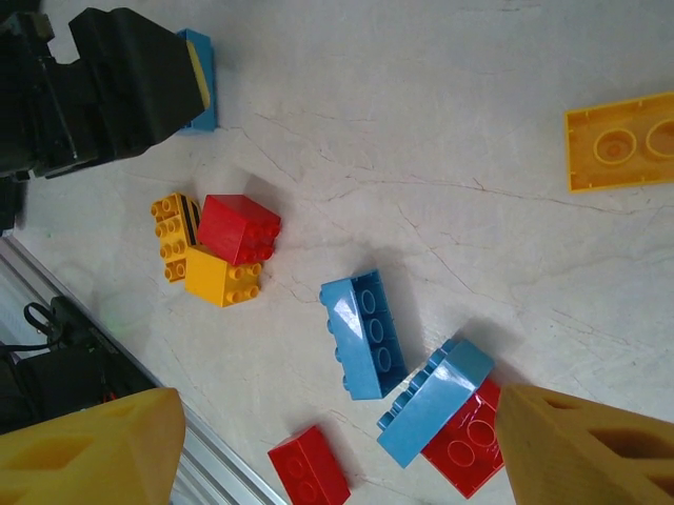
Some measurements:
Depth to point (117, 221), please. About 0.378m
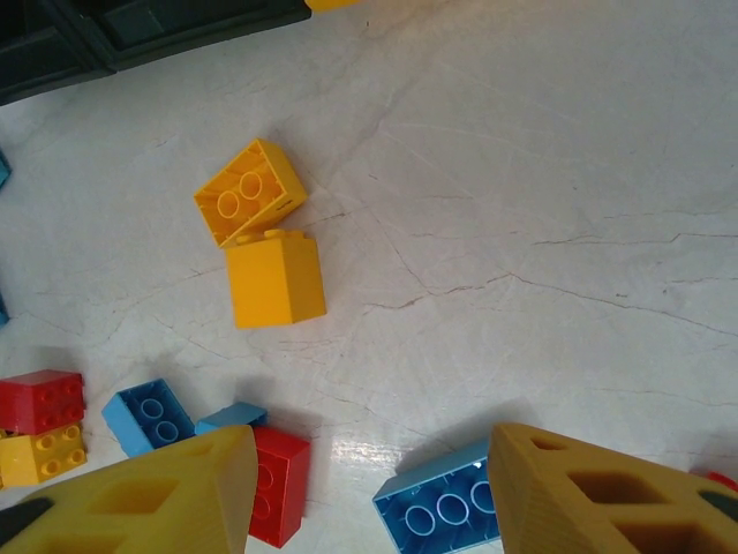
Depth to point (599, 260), please. About 0.177m
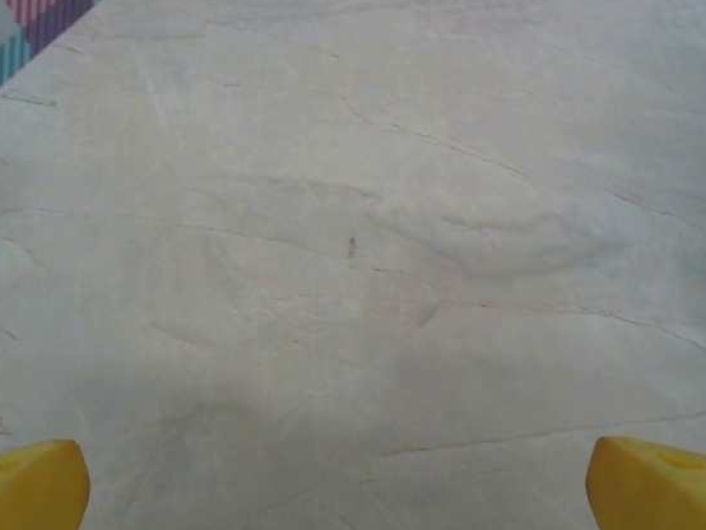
Depth to point (497, 493), please. About 0.139m
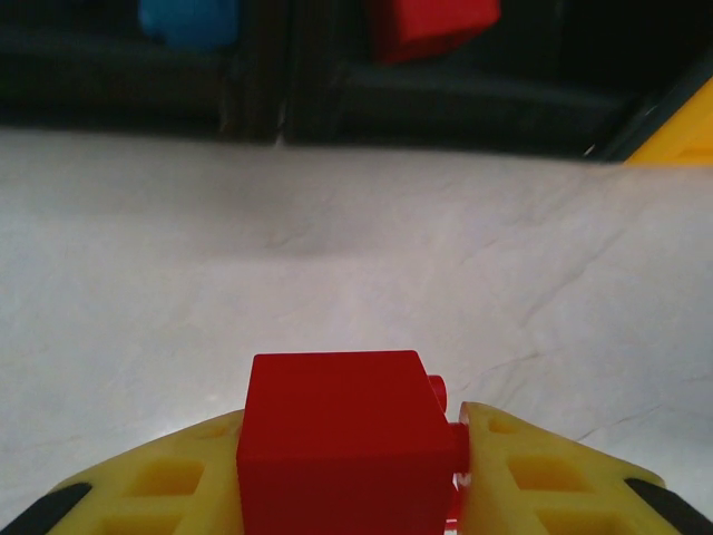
Depth to point (136, 123), please. About 0.117m
